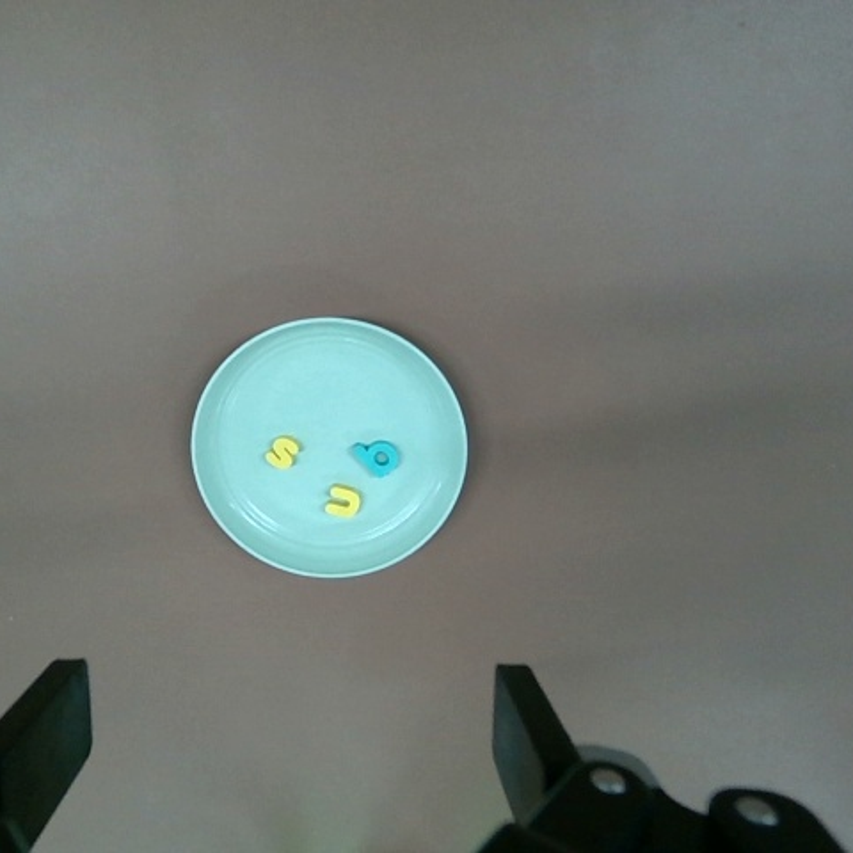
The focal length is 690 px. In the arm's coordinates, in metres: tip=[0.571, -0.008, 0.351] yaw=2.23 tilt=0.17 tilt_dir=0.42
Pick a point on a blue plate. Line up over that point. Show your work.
Blue plate: at (333, 382)
Going straight down, the gripper lands at: (342, 379)
Gap right in the image ~ -0.007 m
Gap up in the image ~ -0.002 m
Image right, in the arm's axes = (cos(yaw), sin(yaw)) = (cos(2.23), sin(2.23)) = (-0.612, 0.790)
Image up, in the arm's axes = (-sin(yaw), cos(yaw)) = (-0.790, -0.612)
Move = gap right * image right + gap up * image up = -0.007 * (-0.612, 0.790) + (-0.002) * (-0.790, -0.612) = (0.006, -0.004) m
Target = tip + move = (0.571, -0.008) + (0.006, -0.004) = (0.577, -0.012) m
Distance to move = sqrt(0.006**2 + (-0.004)**2) = 0.007 m
Lined up already (within 0.02 m)? 0.007 < 0.02, so yes
